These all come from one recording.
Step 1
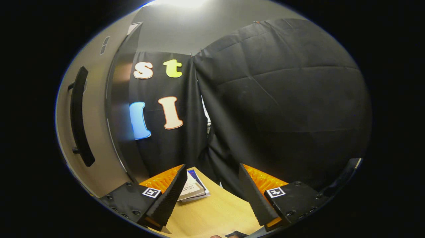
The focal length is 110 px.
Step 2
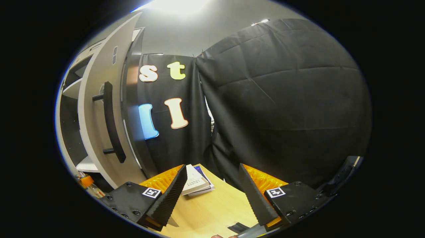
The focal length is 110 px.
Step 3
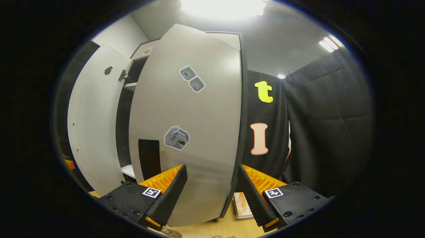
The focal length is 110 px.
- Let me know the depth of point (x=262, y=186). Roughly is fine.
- 77 mm
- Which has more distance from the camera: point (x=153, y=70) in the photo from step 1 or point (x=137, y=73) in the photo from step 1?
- point (x=153, y=70) in the photo from step 1
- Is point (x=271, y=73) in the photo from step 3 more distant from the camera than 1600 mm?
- no
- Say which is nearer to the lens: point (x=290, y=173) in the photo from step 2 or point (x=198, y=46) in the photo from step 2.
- point (x=290, y=173) in the photo from step 2
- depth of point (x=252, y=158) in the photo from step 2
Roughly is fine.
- 742 mm
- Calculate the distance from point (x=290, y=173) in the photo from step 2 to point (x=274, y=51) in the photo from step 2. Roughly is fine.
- 879 mm
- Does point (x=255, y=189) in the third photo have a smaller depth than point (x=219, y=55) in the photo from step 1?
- yes
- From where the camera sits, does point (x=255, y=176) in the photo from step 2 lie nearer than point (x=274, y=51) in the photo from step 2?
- yes
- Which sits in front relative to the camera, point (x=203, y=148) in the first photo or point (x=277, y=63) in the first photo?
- point (x=277, y=63) in the first photo
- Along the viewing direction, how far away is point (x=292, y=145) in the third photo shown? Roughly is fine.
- 781 mm
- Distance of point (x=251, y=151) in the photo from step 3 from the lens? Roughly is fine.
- 809 mm
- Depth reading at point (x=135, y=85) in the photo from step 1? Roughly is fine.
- 637 mm
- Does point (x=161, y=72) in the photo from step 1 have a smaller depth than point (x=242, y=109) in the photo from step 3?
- no
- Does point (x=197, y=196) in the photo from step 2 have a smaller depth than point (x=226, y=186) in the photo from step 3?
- no
